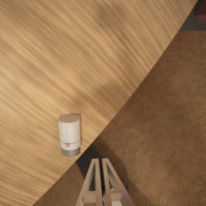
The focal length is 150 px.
Tell me if the tool tip is pointed at the battery seen at (69, 135) with no more than 3 centimetres of miss.
No.

What's the approach distance from the fingertips to the battery seen at (69, 135)? No need to be exact. Spell it out.
Eleven centimetres.

